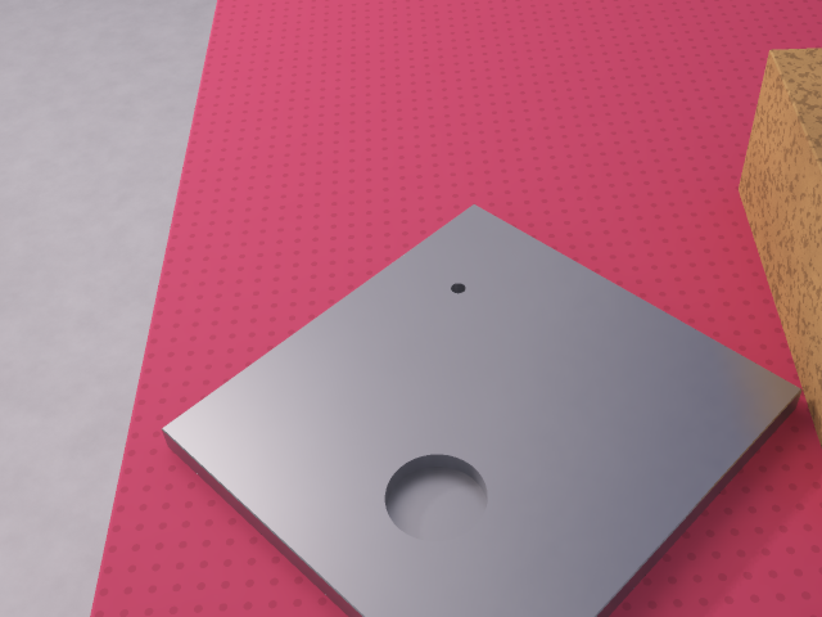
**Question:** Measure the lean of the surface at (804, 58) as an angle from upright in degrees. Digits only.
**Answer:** 90

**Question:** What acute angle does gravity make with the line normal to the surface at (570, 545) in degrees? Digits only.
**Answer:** 0

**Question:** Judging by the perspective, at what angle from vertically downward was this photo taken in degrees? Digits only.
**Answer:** 45

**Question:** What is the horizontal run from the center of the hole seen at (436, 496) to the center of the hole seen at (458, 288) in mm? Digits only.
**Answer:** 127

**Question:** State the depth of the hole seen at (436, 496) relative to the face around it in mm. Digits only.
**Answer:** 9

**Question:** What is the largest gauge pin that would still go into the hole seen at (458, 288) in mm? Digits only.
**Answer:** 8

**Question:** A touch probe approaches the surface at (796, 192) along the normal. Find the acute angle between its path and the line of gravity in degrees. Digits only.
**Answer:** 90

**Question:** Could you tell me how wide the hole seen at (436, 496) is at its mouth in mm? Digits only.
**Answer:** 44

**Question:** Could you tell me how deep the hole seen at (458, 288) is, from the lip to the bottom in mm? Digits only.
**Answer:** 6

